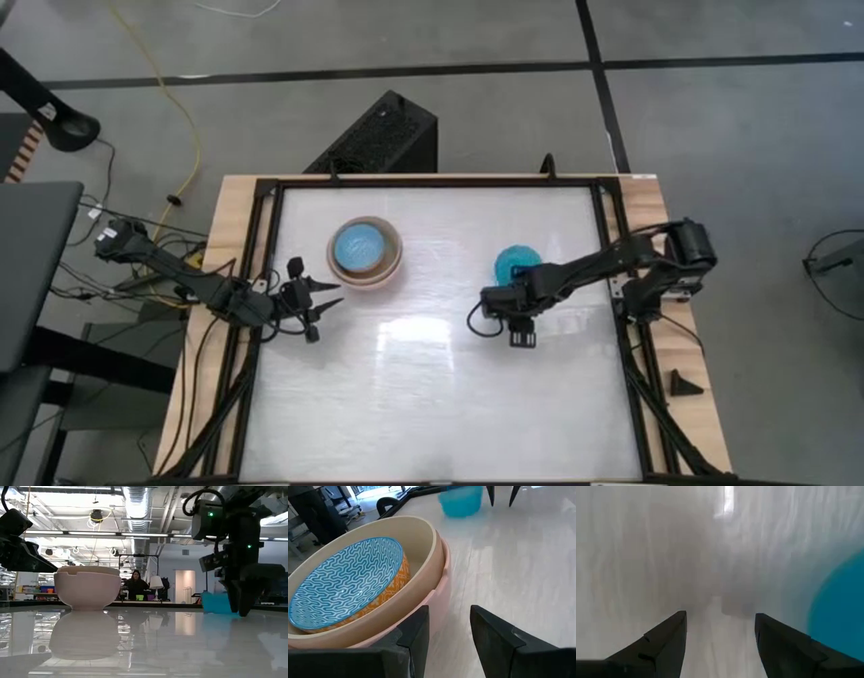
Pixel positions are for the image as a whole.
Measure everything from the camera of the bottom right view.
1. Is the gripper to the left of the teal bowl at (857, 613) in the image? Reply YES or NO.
YES.
